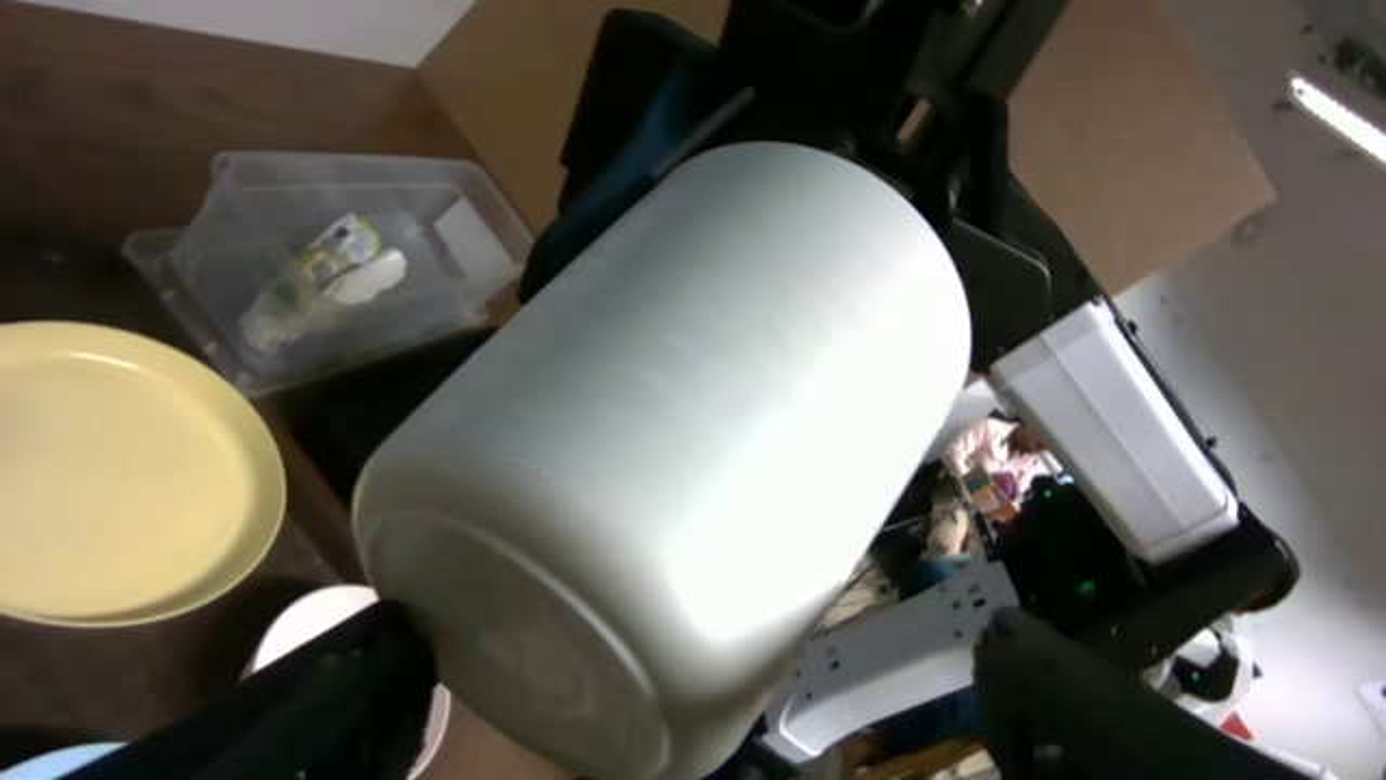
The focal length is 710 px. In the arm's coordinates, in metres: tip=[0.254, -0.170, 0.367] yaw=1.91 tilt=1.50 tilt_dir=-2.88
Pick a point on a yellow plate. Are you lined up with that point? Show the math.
Yellow plate: at (141, 469)
Where the gripper would land if it went straight down: (691, 639)
Error right in the picture ~ -0.078 m
Error up in the picture ~ 0.256 m
Picture right, in the arm's axes = (cos(yaw), sin(yaw)) = (cos(1.91), sin(1.91)) = (-0.333, 0.943)
Picture up, in the arm's axes = (-sin(yaw), cos(yaw)) = (-0.943, -0.333)
Move = error right * picture right + error up * picture up = -0.078 * (-0.333, 0.943) + 0.256 * (-0.943, -0.333) = (-0.215, -0.159) m
Target = tip + move = (0.254, -0.170) + (-0.215, -0.159) = (0.039, -0.329) m
Distance to move = sqrt((-0.215)**2 + (-0.159)**2) = 0.267 m
Lined up (within 0.02 m)? 0.267 >= 0.02, so no
